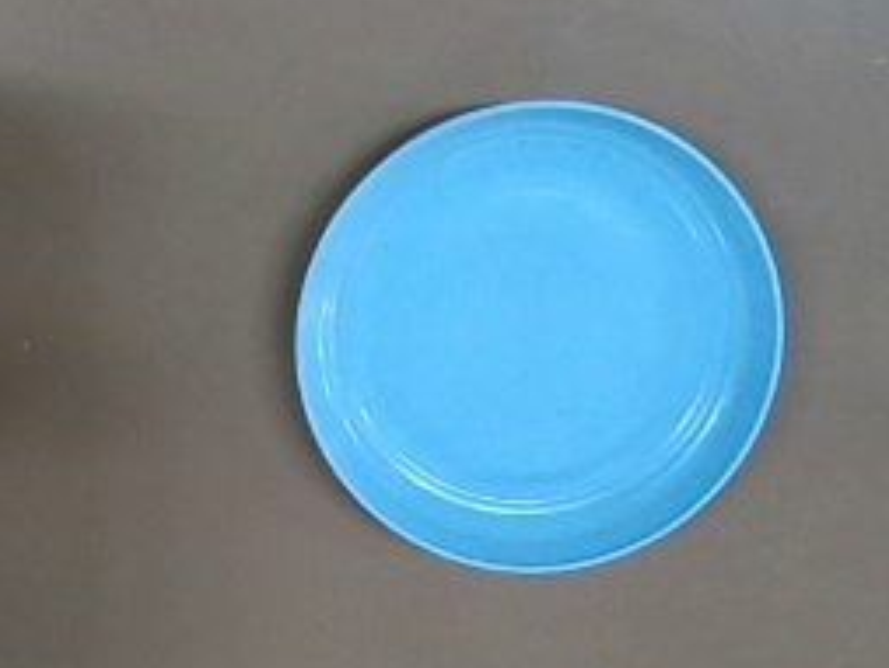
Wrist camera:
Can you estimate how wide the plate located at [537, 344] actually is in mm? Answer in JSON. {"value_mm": 198}
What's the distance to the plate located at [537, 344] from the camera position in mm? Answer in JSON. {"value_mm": 565}
